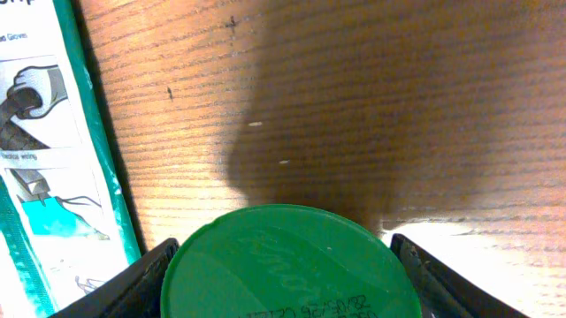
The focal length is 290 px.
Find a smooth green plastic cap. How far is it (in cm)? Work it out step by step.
Pixel: (281, 261)
Edge pixels: (172, 261), (398, 261)
Size in the image = 398 − 172 = 226 px
Actual size ≈ 6.3 cm
Depth = focal length × actual size / size in the image = 290 × 6.3 / 226 = 8.1 cm
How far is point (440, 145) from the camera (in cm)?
9.0
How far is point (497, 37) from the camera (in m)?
0.078
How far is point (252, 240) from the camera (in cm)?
7.9
